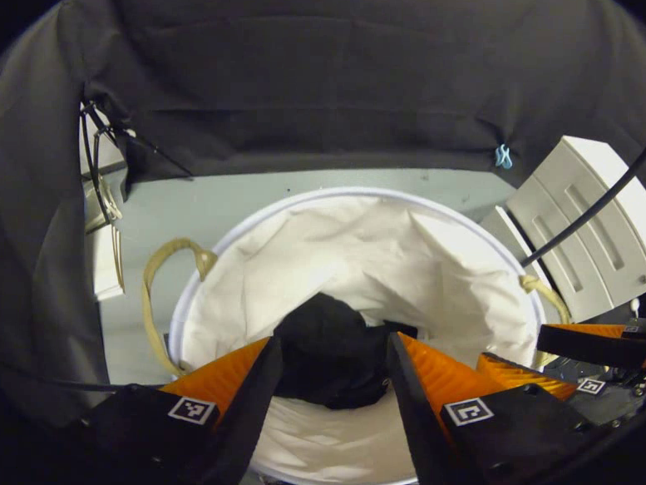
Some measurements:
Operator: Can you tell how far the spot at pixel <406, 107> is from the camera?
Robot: Roughly 71.5 centimetres from the viewpoint.
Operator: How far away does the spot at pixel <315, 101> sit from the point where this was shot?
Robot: The camera is 66.7 centimetres from the spot at pixel <315, 101>.
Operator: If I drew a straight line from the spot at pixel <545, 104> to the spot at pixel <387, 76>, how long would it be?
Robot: They're about 66.1 centimetres apart.
